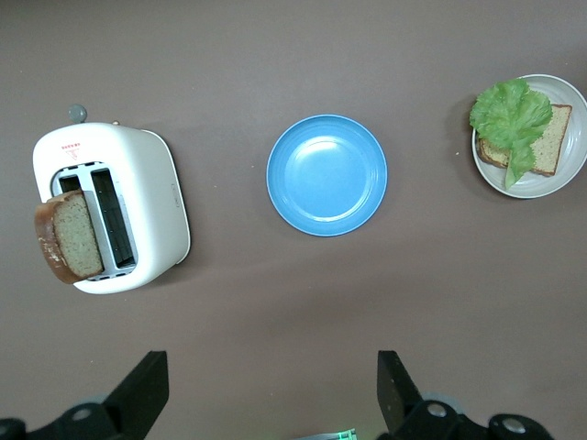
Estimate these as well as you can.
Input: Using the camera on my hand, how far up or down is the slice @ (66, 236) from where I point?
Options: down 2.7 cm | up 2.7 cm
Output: up 2.7 cm
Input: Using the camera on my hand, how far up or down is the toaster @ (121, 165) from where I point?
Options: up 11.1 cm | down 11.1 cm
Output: up 11.1 cm
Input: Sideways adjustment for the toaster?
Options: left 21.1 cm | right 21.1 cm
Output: left 21.1 cm
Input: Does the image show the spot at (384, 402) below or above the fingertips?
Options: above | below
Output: below
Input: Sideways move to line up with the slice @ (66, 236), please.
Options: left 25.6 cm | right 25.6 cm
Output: left 25.6 cm
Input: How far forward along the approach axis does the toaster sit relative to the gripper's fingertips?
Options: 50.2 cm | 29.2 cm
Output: 29.2 cm
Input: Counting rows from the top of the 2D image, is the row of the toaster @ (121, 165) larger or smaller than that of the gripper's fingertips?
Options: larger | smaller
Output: smaller
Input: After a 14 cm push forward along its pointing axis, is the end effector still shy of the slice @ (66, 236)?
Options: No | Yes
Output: Yes
